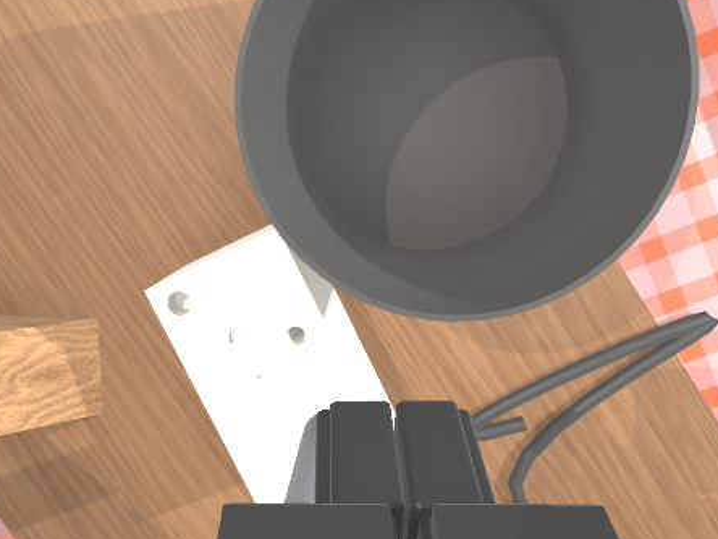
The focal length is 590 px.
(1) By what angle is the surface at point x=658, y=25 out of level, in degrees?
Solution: 90°
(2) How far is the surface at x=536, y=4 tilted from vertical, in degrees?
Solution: 1°
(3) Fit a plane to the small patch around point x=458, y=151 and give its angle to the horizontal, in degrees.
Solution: 0°
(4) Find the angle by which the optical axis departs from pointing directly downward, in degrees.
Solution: 12°
